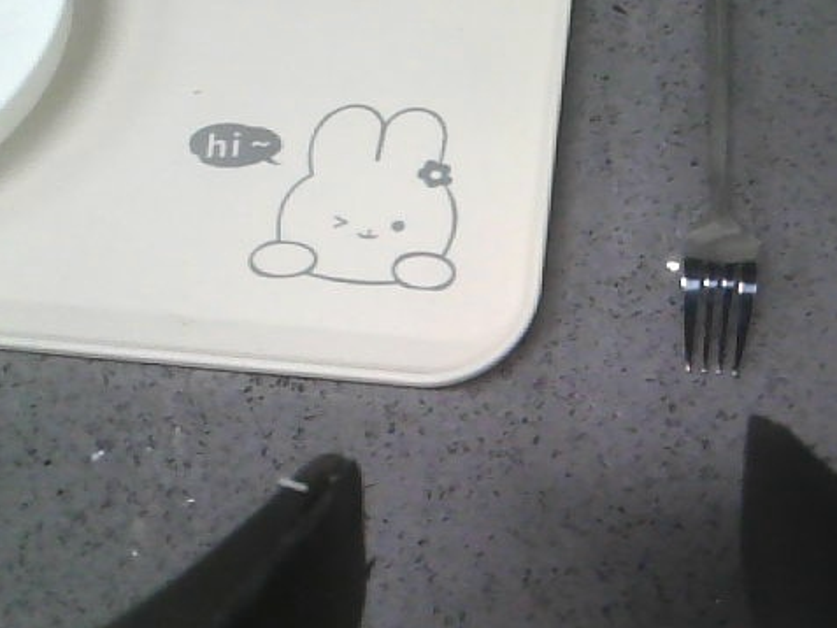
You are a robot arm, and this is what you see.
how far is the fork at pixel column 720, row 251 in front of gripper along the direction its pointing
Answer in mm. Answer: 174
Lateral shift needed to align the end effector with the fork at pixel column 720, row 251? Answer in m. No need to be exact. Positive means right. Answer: +0.05
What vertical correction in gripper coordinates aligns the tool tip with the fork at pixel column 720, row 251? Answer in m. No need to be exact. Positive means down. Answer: +0.02
